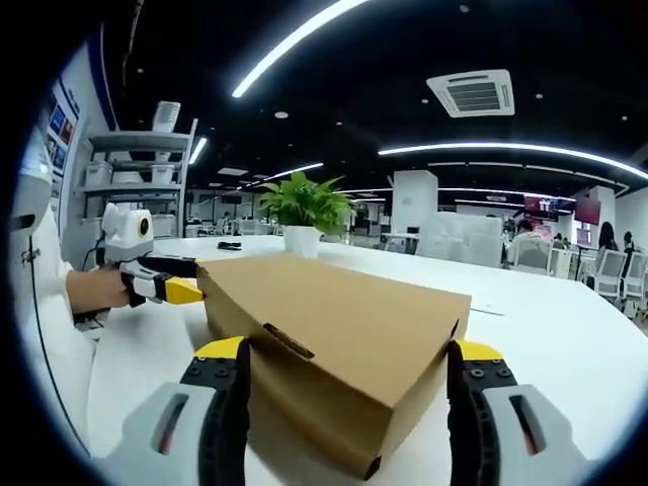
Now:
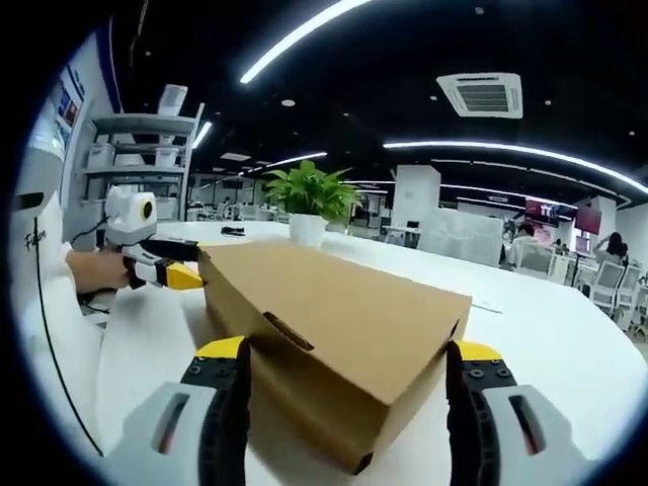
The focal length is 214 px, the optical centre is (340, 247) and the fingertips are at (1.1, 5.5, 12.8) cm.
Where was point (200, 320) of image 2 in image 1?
[203, 335]
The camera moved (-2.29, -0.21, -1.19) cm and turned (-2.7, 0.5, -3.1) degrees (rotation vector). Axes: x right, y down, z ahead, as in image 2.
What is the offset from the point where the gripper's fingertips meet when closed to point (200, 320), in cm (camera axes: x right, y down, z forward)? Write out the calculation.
In image 1: (203, 335)
Lens distortion: too large to triangulate
Depth by eye ~ 22.7 cm
Right of the camera ~ -18.7 cm
Down from the camera ~ 9.8 cm
From the fingertips = (right, down, depth) - fingertips = (-18.7, 9.8, 22.7) - (1.1, 5.5, 12.8) = (-19.8, 4.3, 9.9) cm
Would closing now pinch that exact spot? no
